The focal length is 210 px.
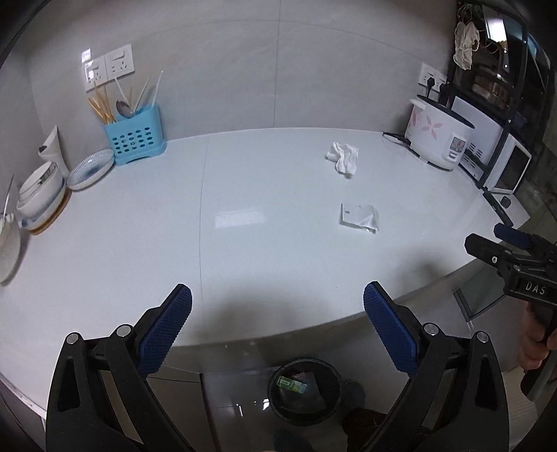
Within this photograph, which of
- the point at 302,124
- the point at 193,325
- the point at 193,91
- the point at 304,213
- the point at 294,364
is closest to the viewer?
the point at 193,325

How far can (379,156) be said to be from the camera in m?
0.530

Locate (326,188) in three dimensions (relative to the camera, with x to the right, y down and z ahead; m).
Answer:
(0.099, -0.079, 0.409)

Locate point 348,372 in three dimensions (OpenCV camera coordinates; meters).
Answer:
(0.354, 0.707, 0.836)

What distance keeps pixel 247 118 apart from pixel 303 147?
189mm

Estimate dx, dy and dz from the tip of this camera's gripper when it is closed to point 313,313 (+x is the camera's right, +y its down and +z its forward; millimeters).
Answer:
(46, 70, 117)

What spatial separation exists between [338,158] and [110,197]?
529 millimetres

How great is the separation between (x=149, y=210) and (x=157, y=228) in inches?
2.17

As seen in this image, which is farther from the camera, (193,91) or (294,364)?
(294,364)

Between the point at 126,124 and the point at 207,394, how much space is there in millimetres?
1095

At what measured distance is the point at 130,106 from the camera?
0.350m

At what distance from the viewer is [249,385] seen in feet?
2.605

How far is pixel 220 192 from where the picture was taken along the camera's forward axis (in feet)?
1.263

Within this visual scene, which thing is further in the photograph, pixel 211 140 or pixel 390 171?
pixel 211 140

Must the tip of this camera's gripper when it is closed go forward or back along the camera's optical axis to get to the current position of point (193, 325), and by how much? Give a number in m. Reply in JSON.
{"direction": "forward", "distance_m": 0.097}

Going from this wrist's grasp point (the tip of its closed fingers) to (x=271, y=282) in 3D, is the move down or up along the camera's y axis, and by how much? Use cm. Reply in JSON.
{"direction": "down", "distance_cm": 3.5}

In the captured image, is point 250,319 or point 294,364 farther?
point 294,364

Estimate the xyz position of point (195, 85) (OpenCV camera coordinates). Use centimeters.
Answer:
(-21.3, -37.4, 43.7)

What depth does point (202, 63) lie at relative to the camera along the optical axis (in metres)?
0.397

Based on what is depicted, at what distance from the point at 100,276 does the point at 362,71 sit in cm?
80.6

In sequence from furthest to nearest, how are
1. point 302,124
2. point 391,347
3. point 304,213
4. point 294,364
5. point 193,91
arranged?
point 294,364 → point 302,124 → point 193,91 → point 304,213 → point 391,347

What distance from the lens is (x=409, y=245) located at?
323 millimetres

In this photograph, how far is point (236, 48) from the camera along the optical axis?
0.386 metres

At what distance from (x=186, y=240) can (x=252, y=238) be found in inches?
4.09

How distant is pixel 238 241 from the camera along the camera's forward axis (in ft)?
1.034

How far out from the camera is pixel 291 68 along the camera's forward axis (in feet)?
1.499

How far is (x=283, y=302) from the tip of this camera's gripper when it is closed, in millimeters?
138
